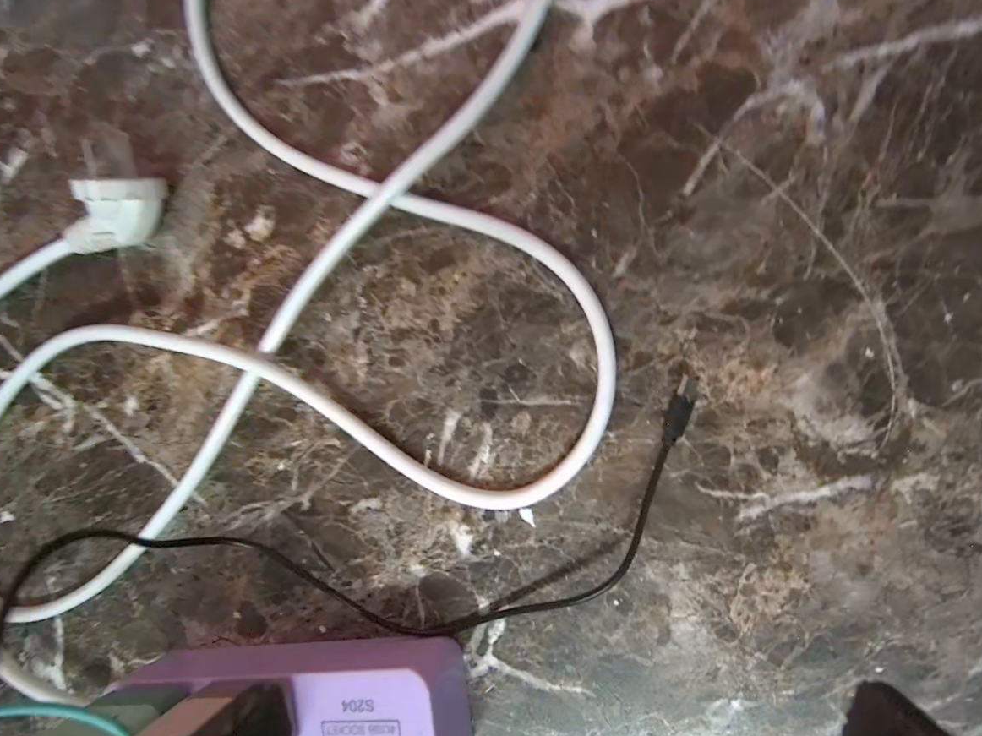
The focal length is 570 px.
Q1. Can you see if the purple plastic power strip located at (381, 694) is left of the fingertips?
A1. yes

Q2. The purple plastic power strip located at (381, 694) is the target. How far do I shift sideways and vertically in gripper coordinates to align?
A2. 7.0 cm left, then 10.6 cm down.

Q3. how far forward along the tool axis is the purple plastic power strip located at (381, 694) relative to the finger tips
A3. Roughly 8.1 cm.

